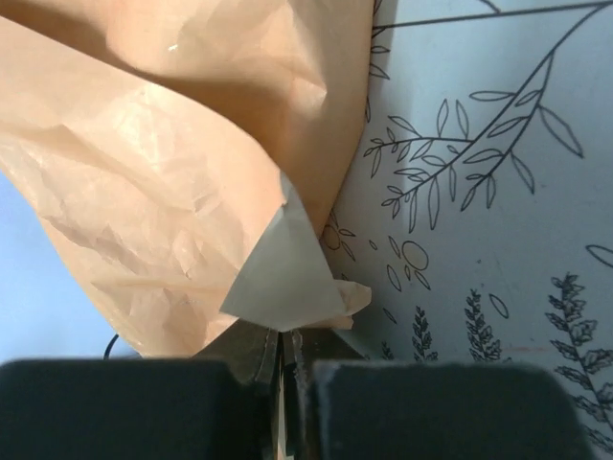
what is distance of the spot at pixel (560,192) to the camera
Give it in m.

Its depth is about 0.067 meters.

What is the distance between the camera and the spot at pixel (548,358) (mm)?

Estimated at 76 millimeters.

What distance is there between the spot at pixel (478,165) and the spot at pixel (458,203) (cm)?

0.9 centimeters or so.

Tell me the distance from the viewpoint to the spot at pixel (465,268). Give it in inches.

Maybe 3.4 inches.

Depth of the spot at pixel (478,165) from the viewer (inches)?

Roughly 3.1 inches from the viewpoint.

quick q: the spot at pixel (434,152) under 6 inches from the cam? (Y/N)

Y.

